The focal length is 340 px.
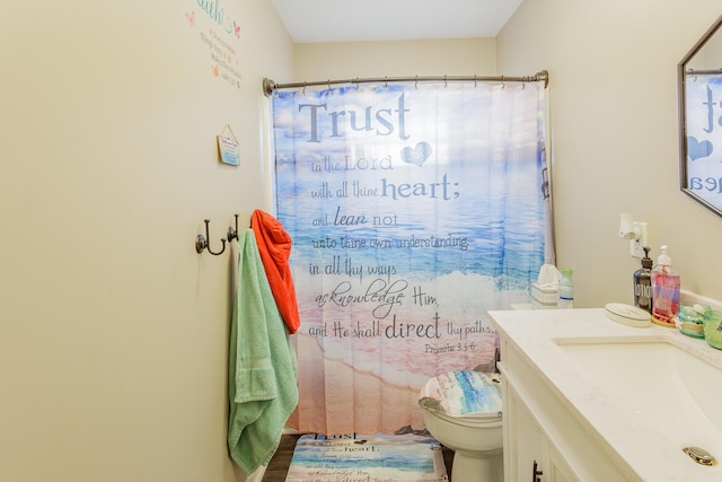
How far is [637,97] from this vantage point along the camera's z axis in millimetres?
1124

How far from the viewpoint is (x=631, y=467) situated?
47 cm

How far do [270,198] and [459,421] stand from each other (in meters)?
1.29

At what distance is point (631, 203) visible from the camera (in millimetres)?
1178

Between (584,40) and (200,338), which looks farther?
(584,40)

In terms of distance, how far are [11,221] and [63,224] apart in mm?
86

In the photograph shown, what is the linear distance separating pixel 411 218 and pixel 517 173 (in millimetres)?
553

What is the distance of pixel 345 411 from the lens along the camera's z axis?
178 cm

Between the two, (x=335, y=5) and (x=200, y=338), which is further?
(x=335, y=5)

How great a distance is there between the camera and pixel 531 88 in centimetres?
167

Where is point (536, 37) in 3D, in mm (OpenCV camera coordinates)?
(894, -1035, 1757)

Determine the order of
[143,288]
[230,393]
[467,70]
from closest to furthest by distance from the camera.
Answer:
[143,288], [230,393], [467,70]

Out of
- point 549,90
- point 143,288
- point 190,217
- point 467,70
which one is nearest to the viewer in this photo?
point 143,288

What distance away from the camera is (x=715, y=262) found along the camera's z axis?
0.89 metres

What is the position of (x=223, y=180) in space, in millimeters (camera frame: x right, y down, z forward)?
(-503, -224, 1267)

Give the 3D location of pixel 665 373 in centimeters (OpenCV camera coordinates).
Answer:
(75, 32, 85)

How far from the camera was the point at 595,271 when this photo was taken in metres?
1.39

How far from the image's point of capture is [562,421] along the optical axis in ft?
2.29

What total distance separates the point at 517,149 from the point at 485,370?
1.10 metres

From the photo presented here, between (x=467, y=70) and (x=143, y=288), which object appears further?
(x=467, y=70)

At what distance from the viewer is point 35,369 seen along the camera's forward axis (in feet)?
1.84

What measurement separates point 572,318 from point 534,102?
43.6 inches

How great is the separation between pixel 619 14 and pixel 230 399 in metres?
1.94
